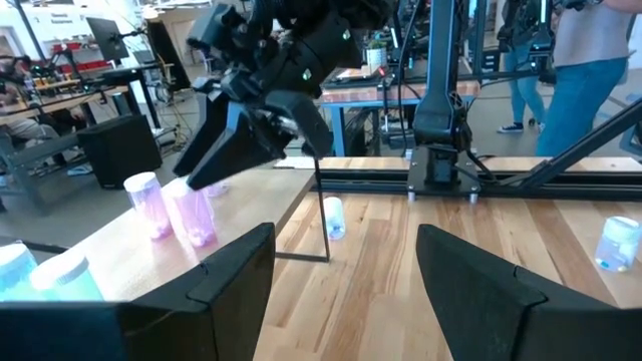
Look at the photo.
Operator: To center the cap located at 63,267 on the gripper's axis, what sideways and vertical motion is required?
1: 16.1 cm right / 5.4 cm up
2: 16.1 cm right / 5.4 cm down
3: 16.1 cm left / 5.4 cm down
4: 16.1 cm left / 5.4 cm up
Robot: 3
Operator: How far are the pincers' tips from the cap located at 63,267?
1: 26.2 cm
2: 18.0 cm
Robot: 2
